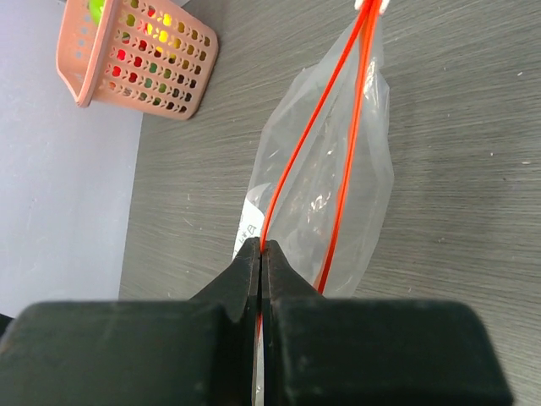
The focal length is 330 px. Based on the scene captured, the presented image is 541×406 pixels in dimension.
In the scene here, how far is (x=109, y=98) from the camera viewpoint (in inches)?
17.96

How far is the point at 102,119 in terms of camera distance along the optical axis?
71.4cm

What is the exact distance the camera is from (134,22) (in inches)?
16.58

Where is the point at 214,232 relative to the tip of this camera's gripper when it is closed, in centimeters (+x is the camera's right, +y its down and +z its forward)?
(-7.2, 1.9, 33.1)

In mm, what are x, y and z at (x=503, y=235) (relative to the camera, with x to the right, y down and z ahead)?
(165, 20, 228)

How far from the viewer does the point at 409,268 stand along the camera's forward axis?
0.272m

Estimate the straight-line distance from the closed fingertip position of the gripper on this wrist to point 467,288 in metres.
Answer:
0.179

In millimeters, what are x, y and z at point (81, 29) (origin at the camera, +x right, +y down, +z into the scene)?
(-334, -322, 595)

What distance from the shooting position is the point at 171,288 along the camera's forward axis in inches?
21.65

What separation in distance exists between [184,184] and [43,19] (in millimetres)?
442

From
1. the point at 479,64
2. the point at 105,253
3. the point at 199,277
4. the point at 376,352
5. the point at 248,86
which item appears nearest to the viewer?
the point at 376,352

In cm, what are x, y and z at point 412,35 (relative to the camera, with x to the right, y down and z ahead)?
(13.1, -15.3, 29.3)

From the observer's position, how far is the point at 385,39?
1.025ft

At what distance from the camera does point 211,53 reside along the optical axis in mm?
513

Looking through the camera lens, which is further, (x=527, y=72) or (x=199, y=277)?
(x=199, y=277)

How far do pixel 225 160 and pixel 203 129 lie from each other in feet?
0.297

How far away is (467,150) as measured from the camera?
0.251m

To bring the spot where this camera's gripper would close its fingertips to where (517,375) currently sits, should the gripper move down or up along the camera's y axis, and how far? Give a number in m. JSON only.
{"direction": "down", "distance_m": 0.092}

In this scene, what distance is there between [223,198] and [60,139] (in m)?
0.422

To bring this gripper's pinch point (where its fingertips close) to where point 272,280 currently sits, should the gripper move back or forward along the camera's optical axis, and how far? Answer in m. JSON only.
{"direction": "back", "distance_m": 0.054}

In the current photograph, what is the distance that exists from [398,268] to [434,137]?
0.367 feet

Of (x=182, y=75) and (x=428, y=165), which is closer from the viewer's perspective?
(x=428, y=165)

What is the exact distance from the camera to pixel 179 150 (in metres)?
0.586

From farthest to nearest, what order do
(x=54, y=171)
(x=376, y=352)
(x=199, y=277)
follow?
(x=54, y=171) → (x=199, y=277) → (x=376, y=352)

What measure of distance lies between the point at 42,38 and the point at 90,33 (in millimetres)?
112

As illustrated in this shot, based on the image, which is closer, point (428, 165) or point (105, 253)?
point (428, 165)

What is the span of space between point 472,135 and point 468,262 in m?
0.095
